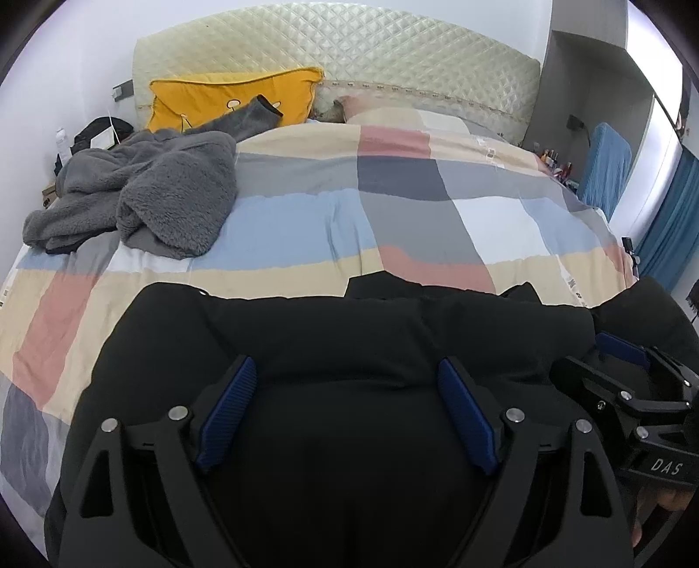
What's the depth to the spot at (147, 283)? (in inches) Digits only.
11
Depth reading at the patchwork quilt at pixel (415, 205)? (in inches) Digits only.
17
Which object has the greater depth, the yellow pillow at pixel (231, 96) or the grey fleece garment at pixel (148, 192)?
yellow pillow
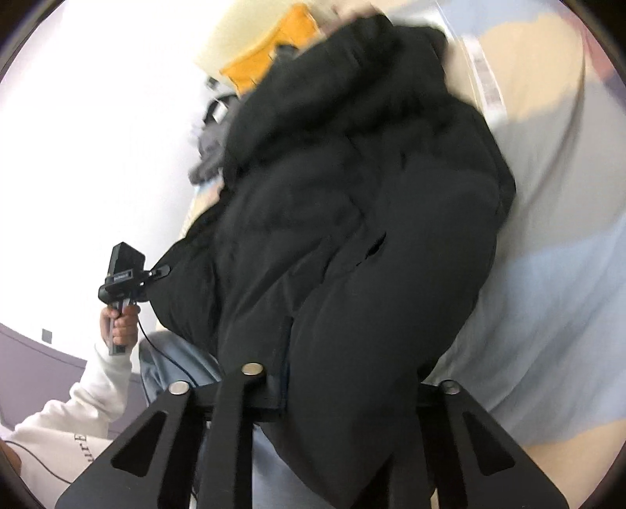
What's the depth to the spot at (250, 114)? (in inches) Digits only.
13
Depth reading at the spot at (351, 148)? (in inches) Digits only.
10
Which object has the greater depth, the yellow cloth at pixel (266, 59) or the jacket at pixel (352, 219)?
yellow cloth
